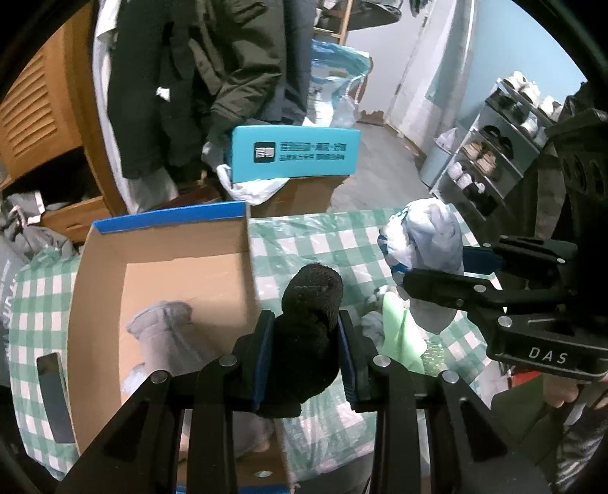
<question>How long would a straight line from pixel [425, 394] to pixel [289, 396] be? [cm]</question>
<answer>It comes to 5.6 centimeters.</answer>
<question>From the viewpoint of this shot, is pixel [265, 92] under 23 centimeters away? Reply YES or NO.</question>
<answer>NO</answer>
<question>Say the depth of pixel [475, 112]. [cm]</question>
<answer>Pixel [475, 112] sits about 93.9 centimeters away.</answer>
